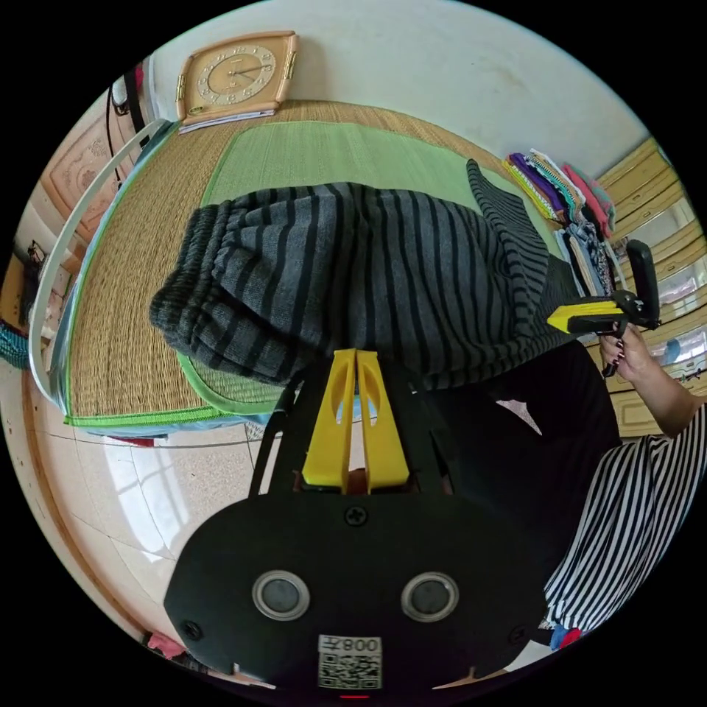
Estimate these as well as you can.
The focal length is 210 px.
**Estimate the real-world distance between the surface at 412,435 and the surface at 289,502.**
Around 2.0 in.

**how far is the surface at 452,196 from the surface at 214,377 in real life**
Approximately 22.6 in.

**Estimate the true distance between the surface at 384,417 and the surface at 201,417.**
Estimated: 8.2 in.

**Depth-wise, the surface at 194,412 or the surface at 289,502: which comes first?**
Closer: the surface at 289,502

